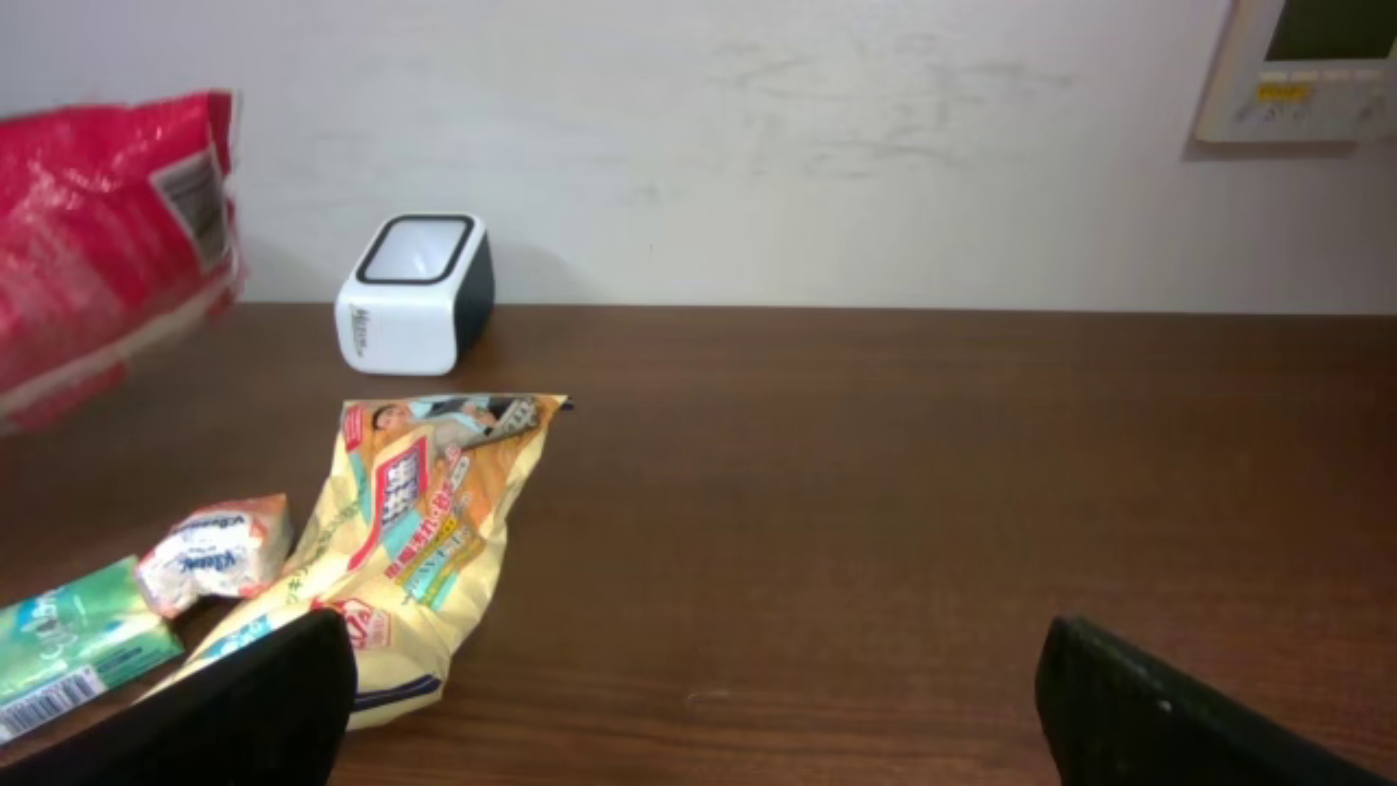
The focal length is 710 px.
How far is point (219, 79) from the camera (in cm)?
57.1
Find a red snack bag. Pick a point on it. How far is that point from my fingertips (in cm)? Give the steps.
Where the fingertips would meet: pixel (690, 651), depth ≈ 9.5 cm
Red snack bag: pixel (118, 239), depth ≈ 20.5 cm
Ahead = object depth - fingertip depth = 20.5 - 9.5 = 11.0 cm
Right of the fingertips ≈ -16.8 cm
Down from the fingertips ≈ -7.9 cm
Distance = √(ahead² + right² + down²) = √(11.0² + (-16.8)² + (-7.9)²) = 21.6 cm
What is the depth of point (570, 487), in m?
0.406
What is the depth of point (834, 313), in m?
0.616
